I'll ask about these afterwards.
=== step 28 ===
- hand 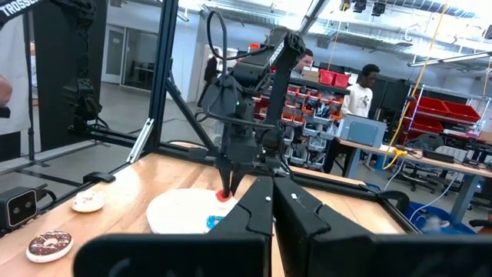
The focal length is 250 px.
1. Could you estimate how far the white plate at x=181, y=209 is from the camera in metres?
About 0.48 m.
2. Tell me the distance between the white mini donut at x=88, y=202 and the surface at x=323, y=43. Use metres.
About 4.90 m.
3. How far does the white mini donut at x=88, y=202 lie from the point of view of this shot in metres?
About 0.44 m.
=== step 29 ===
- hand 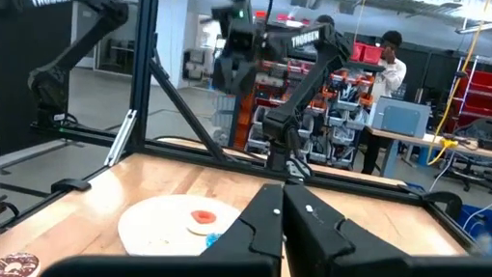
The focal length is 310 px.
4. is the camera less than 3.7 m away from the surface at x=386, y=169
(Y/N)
Y.
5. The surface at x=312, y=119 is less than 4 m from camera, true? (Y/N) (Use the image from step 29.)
Y.
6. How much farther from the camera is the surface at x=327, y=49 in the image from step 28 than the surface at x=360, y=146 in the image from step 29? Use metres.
2.18 m.
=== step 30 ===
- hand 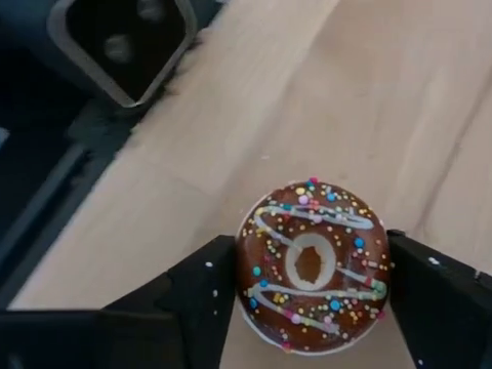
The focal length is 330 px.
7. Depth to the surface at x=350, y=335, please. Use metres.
About 0.08 m.
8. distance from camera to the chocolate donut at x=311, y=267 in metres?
About 0.09 m.
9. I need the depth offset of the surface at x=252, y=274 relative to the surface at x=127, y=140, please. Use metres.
About -0.04 m.
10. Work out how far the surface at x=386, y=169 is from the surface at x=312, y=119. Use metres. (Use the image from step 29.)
About 0.73 m.
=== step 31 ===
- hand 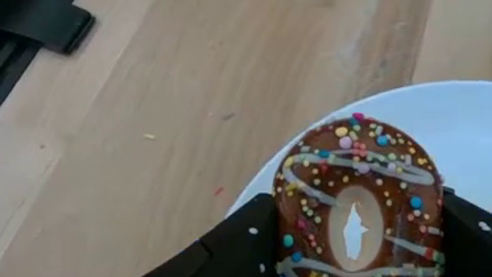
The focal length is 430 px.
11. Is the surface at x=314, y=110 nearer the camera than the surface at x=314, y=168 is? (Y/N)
N.
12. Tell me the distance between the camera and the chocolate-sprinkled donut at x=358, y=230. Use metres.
About 0.09 m.
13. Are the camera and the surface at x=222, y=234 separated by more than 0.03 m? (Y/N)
Y.
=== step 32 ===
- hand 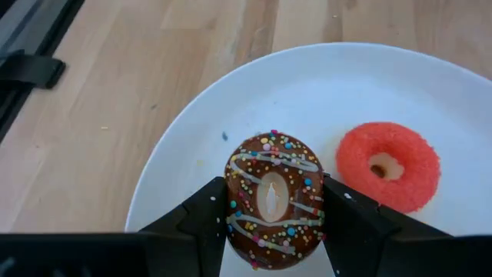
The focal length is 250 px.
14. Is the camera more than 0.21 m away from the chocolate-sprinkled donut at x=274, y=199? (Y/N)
N.
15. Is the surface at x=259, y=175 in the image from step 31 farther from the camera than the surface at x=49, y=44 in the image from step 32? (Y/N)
N.
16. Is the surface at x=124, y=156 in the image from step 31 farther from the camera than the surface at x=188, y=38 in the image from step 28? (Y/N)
N.
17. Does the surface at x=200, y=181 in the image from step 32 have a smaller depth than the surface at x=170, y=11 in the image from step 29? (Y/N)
Y.
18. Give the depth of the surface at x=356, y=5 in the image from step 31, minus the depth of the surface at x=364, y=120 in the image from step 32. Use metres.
0.07 m.
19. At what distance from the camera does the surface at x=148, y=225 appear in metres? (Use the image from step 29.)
About 0.46 m.
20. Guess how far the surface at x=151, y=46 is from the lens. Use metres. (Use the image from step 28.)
About 4.49 m.
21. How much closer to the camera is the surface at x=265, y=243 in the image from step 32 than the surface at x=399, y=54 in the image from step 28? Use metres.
4.38 m.
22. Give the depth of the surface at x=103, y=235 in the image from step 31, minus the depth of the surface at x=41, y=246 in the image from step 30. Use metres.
0.05 m.
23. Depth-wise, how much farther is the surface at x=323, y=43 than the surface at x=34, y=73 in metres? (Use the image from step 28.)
About 2.44 m.
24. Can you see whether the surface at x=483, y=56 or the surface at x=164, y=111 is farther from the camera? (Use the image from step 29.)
The surface at x=483, y=56.
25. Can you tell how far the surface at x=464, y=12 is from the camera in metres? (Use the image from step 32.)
About 0.16 m.
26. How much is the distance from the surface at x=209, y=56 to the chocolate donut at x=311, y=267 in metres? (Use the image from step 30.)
About 0.10 m.
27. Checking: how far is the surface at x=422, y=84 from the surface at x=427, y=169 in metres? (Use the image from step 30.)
About 0.03 m.
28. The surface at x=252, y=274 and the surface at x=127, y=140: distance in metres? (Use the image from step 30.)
About 0.08 m.
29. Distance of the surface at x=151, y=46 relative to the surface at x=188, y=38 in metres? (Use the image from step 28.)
About 0.71 m.
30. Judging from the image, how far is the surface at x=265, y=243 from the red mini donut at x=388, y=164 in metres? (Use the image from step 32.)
About 0.07 m.
